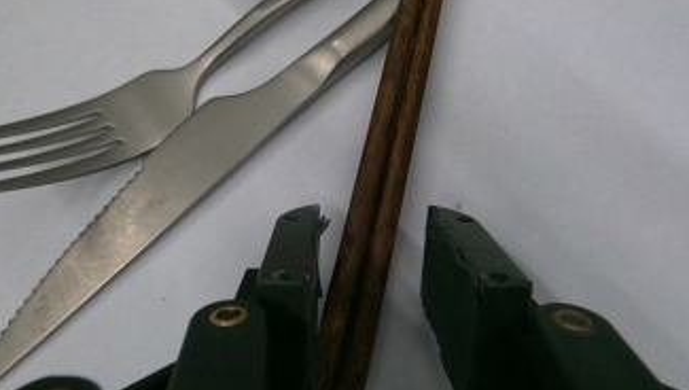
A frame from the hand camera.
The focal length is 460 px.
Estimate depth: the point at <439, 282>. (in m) 0.083 meters
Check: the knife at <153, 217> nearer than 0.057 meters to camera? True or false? False
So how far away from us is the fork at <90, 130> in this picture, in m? 0.126 meters
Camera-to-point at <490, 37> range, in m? 0.133 meters
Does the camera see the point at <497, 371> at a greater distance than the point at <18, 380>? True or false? False
